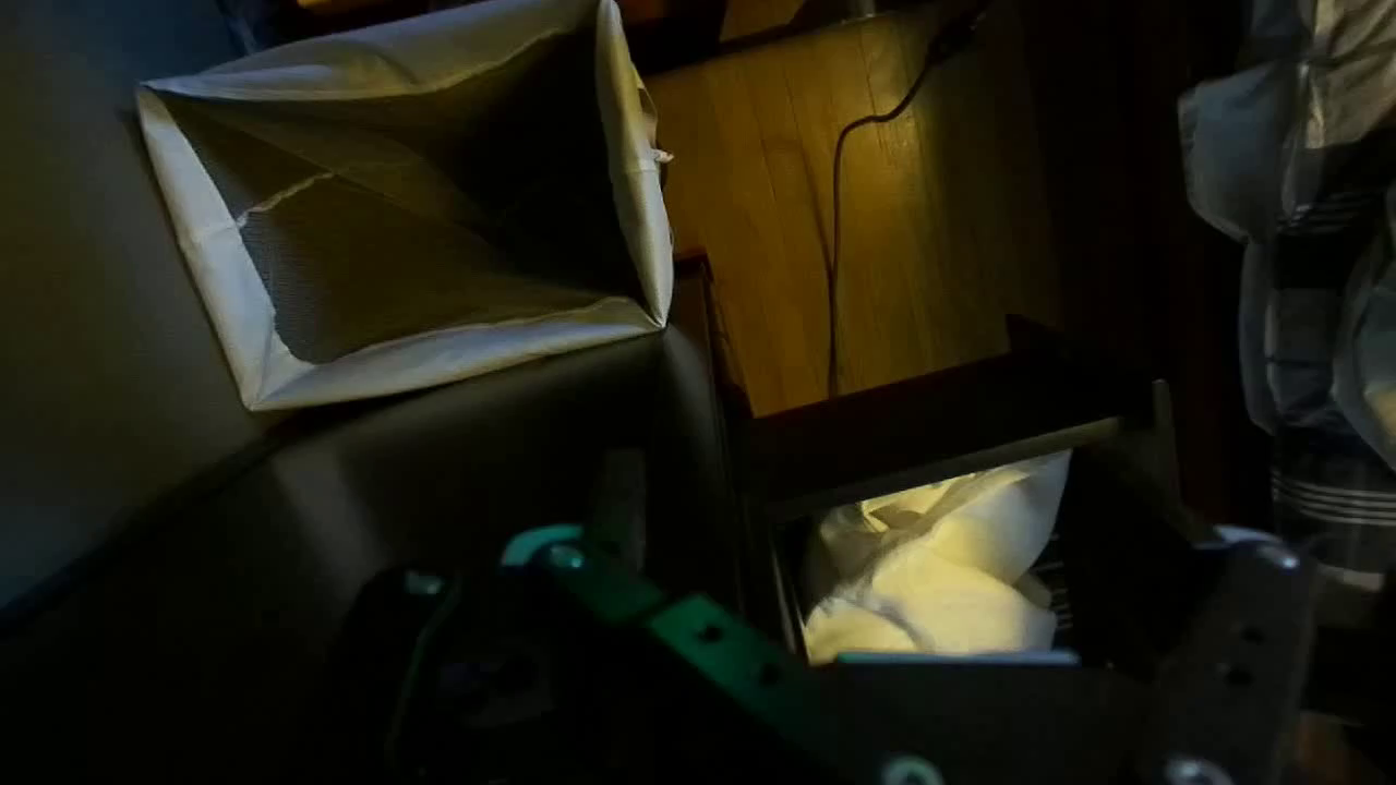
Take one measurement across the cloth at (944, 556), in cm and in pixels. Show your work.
Real size ~ 16.8 cm
Edge pixels: (807, 564), (1040, 551)
Size in pixels = sqrt((1040 - 807)**2 + (564 - 551)**2) = 233 px
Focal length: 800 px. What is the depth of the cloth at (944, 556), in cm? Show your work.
Depth = focal length * real size / size in pixels = 800 * 16.8 / 233 = 57.7 cm
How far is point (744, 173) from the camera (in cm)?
129.5
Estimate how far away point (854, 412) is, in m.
0.573
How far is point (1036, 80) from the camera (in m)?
1.261
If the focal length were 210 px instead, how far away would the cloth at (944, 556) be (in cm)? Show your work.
Depth = focal length * real size / size in pixels = 210 * 16.8 / 233 = 15.1 cm
